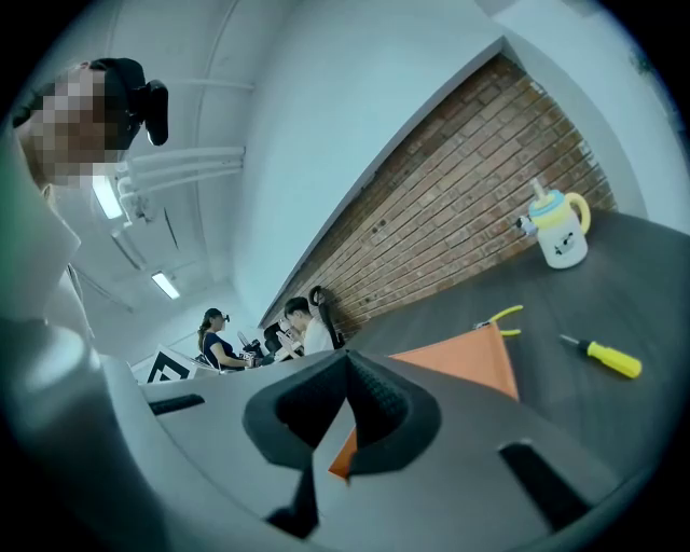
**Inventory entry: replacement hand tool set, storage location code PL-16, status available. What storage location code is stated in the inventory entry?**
PL-16

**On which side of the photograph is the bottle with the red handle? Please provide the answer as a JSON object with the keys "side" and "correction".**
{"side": "right", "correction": "The handle of the bottle is yellow, not red."}

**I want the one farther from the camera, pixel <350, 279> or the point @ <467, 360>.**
pixel <350, 279>

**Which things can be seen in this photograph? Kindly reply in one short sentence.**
There are a screwdriver, pliers, a drinking bottle, an orange flat item, a table, a gripper, several people, ceiling lights and a brick wall section.

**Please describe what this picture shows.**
A wide-angle view shows a dark gripper in front of a table holding an orange item, tools and a drinking bottle, with people and a brick wall section in the room beyond.

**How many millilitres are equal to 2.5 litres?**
2,500 millilitres

